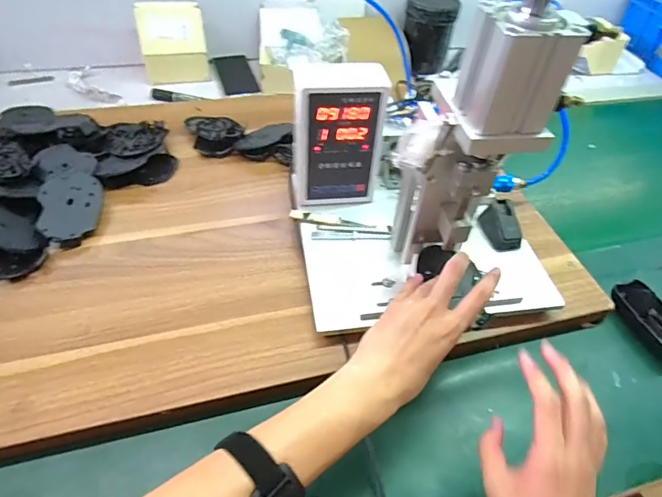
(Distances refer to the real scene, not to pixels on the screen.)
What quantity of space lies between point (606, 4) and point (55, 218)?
134.1 centimetres

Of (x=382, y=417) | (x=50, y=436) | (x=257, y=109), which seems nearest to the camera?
(x=382, y=417)

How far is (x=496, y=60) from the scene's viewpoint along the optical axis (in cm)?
31.6

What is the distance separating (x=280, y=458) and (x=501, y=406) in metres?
0.29

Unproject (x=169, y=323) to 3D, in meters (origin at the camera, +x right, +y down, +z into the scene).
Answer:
(-0.187, 0.087, 0.523)

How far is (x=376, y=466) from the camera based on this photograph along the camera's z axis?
1.503 ft

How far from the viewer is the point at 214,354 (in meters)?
0.50

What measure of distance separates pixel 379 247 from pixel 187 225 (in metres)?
0.28

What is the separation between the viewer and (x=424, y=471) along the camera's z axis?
46.1cm

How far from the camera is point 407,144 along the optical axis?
42.2 centimetres

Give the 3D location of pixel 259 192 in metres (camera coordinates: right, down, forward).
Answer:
(-0.112, -0.088, 0.712)

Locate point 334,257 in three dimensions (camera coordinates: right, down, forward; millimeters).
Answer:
(5, 11, 570)

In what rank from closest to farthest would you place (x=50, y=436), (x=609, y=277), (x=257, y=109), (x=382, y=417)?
(x=382, y=417) → (x=50, y=436) → (x=609, y=277) → (x=257, y=109)

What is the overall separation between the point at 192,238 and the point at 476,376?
16.03 inches

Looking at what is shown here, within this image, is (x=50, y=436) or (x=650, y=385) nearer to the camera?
(x=50, y=436)

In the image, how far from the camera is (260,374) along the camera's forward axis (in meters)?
0.49

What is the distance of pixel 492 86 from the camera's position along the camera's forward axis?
0.33m

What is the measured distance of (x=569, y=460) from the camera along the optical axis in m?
0.34

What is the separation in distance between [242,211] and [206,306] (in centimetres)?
20.0

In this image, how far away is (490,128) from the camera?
34.9 centimetres

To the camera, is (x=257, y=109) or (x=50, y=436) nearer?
(x=50, y=436)

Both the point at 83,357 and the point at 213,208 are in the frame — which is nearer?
the point at 83,357

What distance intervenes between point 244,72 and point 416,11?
0.40 meters
